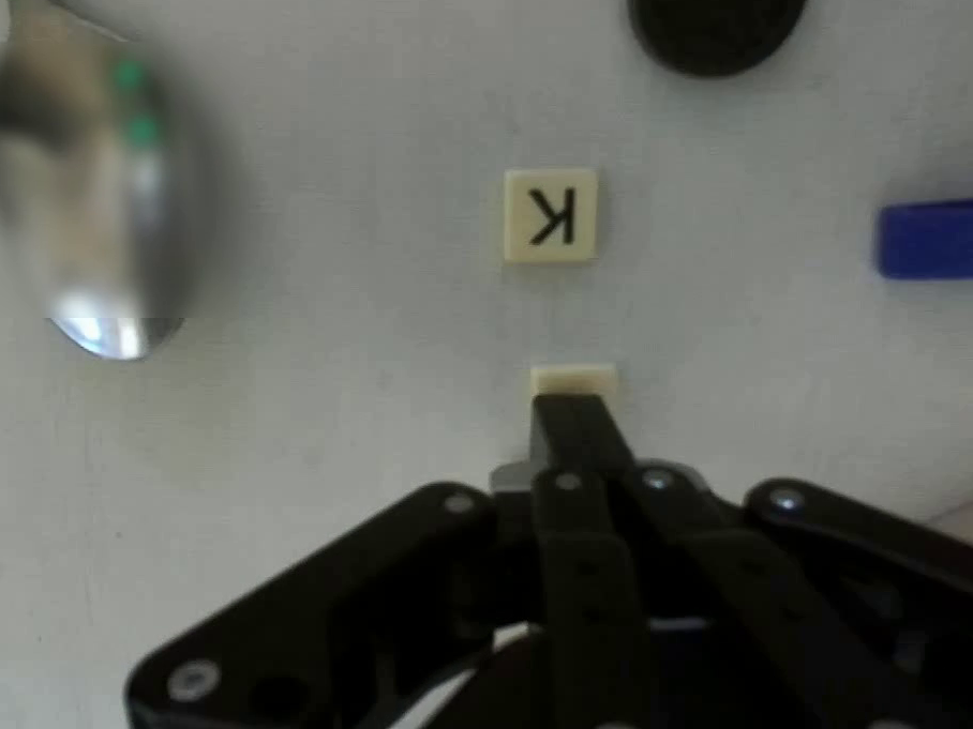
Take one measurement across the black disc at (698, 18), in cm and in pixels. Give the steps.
Real span ≈ 3.0 cm
Edges: (629, 18), (799, 18)
Span in pixels = 799 − 629 = 170 px
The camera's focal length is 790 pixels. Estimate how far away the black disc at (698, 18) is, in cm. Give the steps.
Distance = focal length × real span ÷ span in pixels = 790 × 3.0 ÷ 170 = 13.9 cm
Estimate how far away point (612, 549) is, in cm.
10.1
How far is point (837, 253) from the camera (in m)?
0.17
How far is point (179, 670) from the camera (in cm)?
8.6
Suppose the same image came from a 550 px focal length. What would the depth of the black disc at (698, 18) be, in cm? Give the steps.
Distance = focal length × real span ÷ span in pixels = 550 × 3.0 ÷ 170 = 9.7 cm
